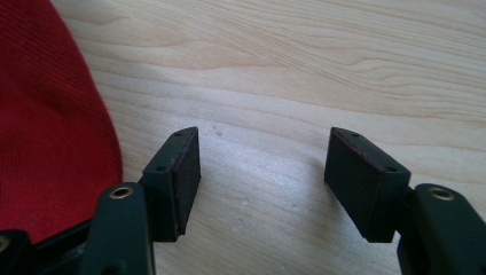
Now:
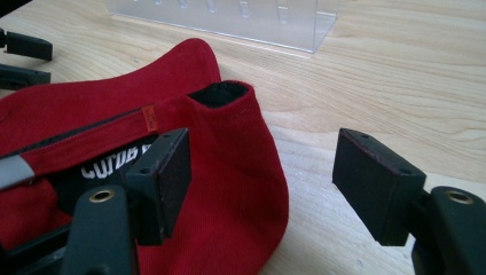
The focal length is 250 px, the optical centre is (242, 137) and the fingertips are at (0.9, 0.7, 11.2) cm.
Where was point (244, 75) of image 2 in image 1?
[115, 4]
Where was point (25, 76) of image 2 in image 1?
out of view
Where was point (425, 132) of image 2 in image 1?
[323, 64]
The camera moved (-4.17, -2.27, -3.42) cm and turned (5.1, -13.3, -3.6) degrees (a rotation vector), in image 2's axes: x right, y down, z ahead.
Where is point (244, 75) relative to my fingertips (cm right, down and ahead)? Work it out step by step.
Match in image 1: (115, 4)
Lens distortion: small
Without the rotation = (115, 4) rotated by (-5.1, 13.3, 3.6) degrees = (192, 35)
Shift in x = 192 - 244 = -52 px
Pixels from centre = 192 - 242 = -50 px
Depth = (focal length * move right - pixels from centre * move ahead) / shift = (250 * (-4.17) - (-50) * (-3.42)) / (-52) = (-1042.5 - 171) / (-52) = -1213.5 / (-52) = 23.3 cm
Right of the camera = (x - centre x) * depth / focal length = (244 - 242) * 23.3 / 250 = 0.2 cm
Down from the camera = (y - centre y) * depth / focal length = (75 - 137) * 23.3 / 250 = -5.8 cm
Offset = (right, down, depth) - fingertips = (0.2, -5.8, 23.3) - (0.9, 0.7, 11.2) = (-0.7, -6.5, 12.1) cm
Would the fingertips close on that exact spot? no
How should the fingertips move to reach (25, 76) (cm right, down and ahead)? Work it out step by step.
Match in image 1: out of view, so can't triangulate
Depth by eye ~ 24.1 cm
Right of the camera ~ -21.1 cm
Down from the camera ~ -6.0 cm
Offset = (right, down, depth) - fingertips = (-21.1, -6.0, 24.1) - (0.9, 0.7, 11.2) = (-22.0, -6.7, 12.9) cm
Would the fingertips close on that exact spot? no
